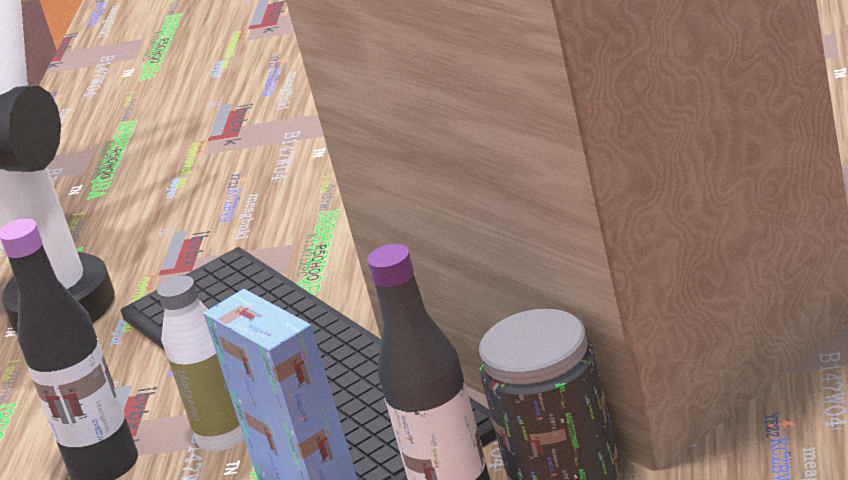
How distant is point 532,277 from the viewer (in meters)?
1.707

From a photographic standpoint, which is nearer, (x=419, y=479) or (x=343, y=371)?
(x=419, y=479)

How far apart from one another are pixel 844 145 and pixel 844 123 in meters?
0.041

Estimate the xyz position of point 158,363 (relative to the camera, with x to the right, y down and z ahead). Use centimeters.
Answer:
(-23.4, 10.9, 200.7)

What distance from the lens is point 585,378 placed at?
1649mm

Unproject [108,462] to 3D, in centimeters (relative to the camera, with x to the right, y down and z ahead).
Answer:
(-25.8, 18.2, 185.7)

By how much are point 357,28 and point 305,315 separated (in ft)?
1.166

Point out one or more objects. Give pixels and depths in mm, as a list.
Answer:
- bottle [67,364]: 1807 mm

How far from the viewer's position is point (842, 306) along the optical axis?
5.938ft

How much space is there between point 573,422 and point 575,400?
18 mm

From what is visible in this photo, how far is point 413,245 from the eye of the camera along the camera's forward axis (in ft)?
5.965

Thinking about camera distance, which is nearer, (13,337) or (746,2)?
(746,2)

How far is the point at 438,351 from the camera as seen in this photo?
1.636m

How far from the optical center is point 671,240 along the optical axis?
1.654 meters

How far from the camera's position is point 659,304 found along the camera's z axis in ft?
5.457

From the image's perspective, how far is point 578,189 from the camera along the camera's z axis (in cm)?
160.3

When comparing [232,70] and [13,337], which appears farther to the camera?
[232,70]

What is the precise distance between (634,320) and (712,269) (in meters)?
0.084
